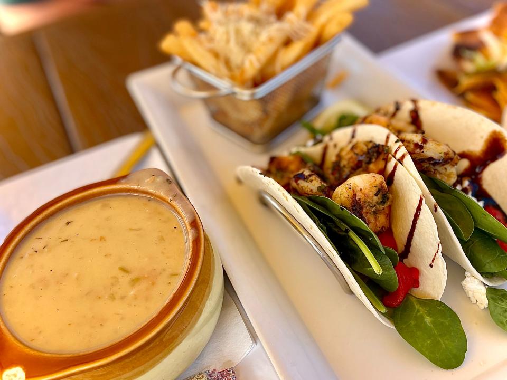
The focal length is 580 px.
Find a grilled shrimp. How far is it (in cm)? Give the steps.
Pixel: (431, 157)
Opposite edges: (401, 133), (457, 176)
Span in pixels = sqrt((457 - 401)**2 + (176 - 133)**2) = 71 px
Physical span ~ 5.1 cm
Distance = focal length * physical span / span in pixels = 580 * 5.1 / 71 = 41.7 cm
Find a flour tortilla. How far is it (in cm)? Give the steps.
Pixel: (398, 211)
Opposite edges: (297, 150), (446, 273)
Span in pixels = sqrt((446 - 297)**2 + (273 - 150)**2) = 193 px
Physical span ~ 13.5 cm
Distance = focal length * physical span / span in pixels = 580 * 13.5 / 193 = 40.6 cm
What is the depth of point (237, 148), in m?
0.56
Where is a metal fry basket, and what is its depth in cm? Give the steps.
Pixel: (260, 99)
Opposite edges: (174, 89), (323, 86)
Span in pixels = sqrt((323 - 174)**2 + (89 - 86)**2) = 149 px
Physical span ~ 13.6 cm
Distance = focal length * physical span / span in pixels = 580 * 13.6 / 149 = 52.9 cm
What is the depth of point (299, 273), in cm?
45.0
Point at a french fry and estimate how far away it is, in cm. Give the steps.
Pixel: (260, 57)
Opposite edges: (238, 81), (283, 32)
Span in pixels = sqrt((283 - 238)**2 + (81 - 32)**2) = 67 px
Physical span ~ 5.6 cm
Distance = focal length * physical span / span in pixels = 580 * 5.6 / 67 = 48.5 cm
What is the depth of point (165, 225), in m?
0.38
